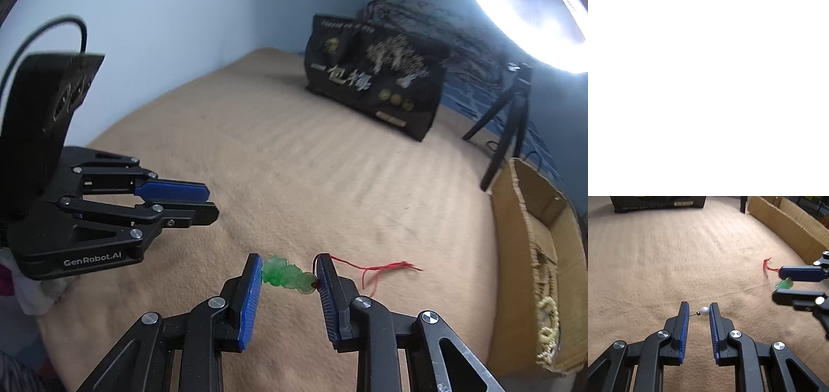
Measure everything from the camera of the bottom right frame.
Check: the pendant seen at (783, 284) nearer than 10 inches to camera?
Yes.
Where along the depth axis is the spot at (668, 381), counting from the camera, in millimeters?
123 millimeters or so.
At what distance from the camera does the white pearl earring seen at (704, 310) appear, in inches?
It's about 6.0 inches away.
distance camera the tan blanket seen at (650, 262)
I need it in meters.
Looks like 0.193 meters.
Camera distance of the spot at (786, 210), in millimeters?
I'd say 382 millimeters.
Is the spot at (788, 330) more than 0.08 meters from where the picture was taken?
Yes.
